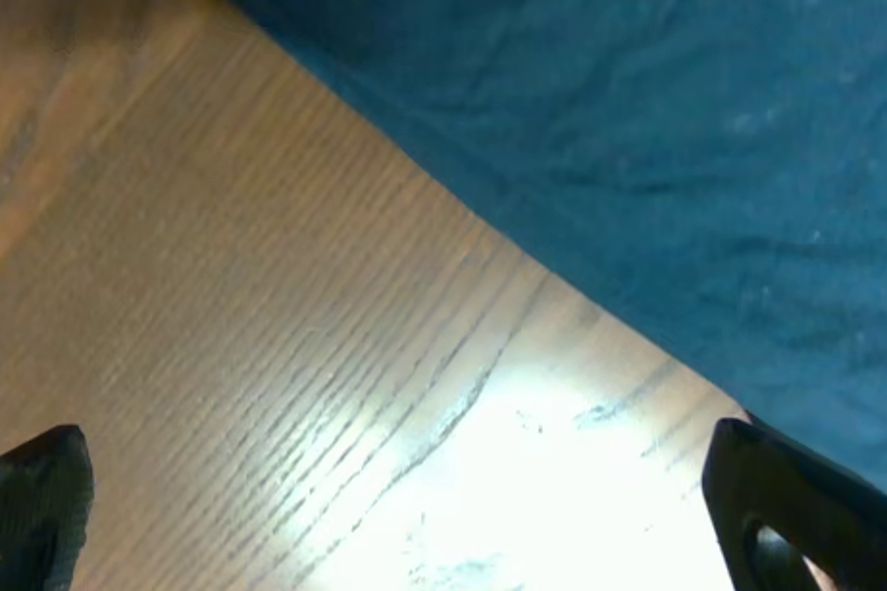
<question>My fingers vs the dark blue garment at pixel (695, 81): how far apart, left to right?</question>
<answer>It's 10.1 centimetres to the right.</answer>
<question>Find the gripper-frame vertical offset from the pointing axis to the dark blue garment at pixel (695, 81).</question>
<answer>You'd move 3.4 centimetres up.</answer>
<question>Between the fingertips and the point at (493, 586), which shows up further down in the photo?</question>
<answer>In the photo, the point at (493, 586) appears further down.</answer>
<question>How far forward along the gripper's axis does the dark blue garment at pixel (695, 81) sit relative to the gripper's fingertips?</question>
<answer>Estimated 14.3 centimetres.</answer>
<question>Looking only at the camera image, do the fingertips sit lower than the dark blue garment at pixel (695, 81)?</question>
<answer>Yes.</answer>
